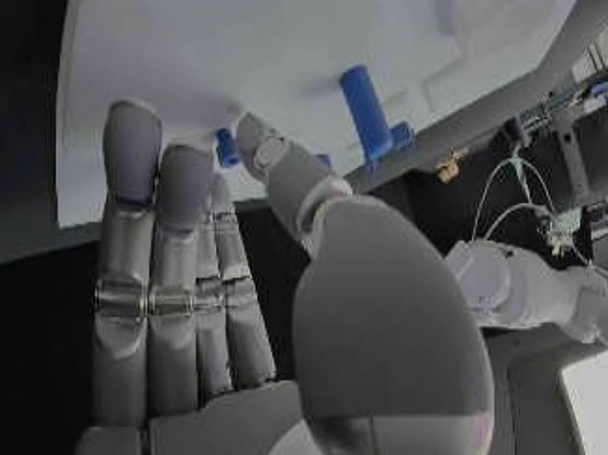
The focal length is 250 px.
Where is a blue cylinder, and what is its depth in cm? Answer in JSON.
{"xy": [357, 82], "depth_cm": 12.1}
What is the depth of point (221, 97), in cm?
11.9
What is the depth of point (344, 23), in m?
0.096
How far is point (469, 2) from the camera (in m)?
0.090
